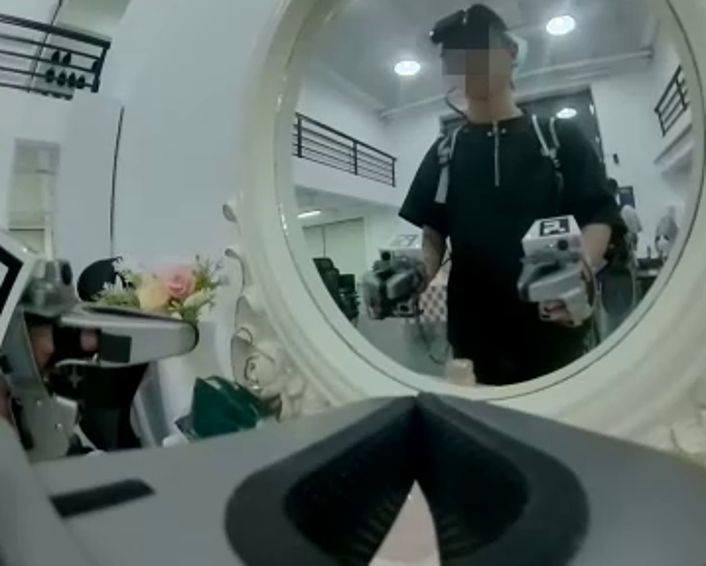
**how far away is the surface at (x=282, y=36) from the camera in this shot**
The surface at (x=282, y=36) is at a depth of 334 millimetres.

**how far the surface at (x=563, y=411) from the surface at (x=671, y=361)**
As the crow flies, the surface at (x=563, y=411) to the surface at (x=671, y=361) is 84 millimetres.

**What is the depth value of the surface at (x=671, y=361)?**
The surface at (x=671, y=361) has a depth from the camera of 128 millimetres.

